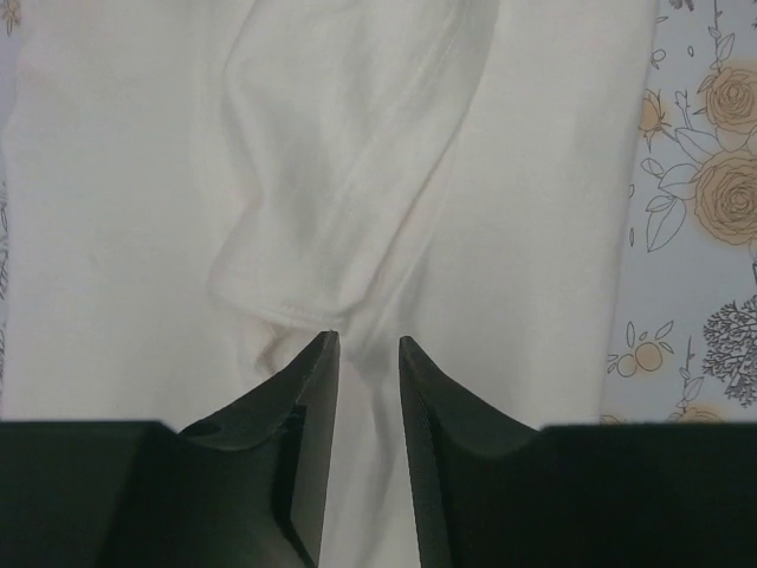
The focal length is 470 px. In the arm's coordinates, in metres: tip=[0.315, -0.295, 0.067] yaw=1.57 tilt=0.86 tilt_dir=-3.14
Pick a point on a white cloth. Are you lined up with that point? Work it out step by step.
White cloth: pixel (343, 189)
Going straight down, the gripper lands at: (366, 329)
Gap right in the picture ≈ -0.009 m
Gap up in the picture ≈ 0.056 m
Picture right, in the arm's axes = (cos(yaw), sin(yaw)) = (cos(1.57), sin(1.57)) = (0.001, 1.000)
Picture up, in the arm's axes = (-sin(yaw), cos(yaw)) = (-1.000, 0.001)
Move = gap right · picture right + gap up · picture up = -0.009 · (0.001, 1.000) + 0.056 · (-1.000, 0.001) = (-0.056, -0.009) m
Target = tip + move = (0.315, -0.295) + (-0.056, -0.009) = (0.259, -0.304) m
Distance to move = √((-0.056)² + (-0.009)²) = 0.057 m
Lined up (within 0.02 m)? 0.057 ≥ 0.02, so no
